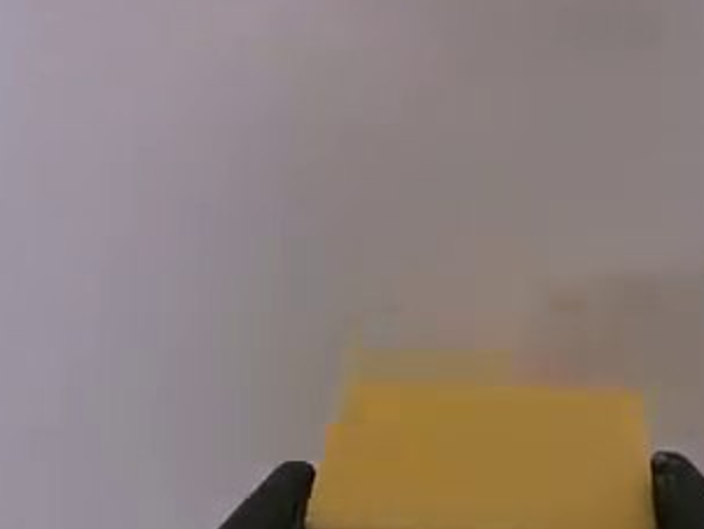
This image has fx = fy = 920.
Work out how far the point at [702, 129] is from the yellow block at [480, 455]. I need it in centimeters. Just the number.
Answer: 4.7
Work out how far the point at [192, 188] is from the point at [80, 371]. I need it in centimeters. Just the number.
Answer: 3.1
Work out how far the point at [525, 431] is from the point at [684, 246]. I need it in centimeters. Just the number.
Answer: 3.5
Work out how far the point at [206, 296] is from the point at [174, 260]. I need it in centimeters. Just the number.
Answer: 0.6
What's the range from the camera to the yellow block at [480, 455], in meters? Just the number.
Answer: 0.090
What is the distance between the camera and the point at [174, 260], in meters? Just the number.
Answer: 0.121
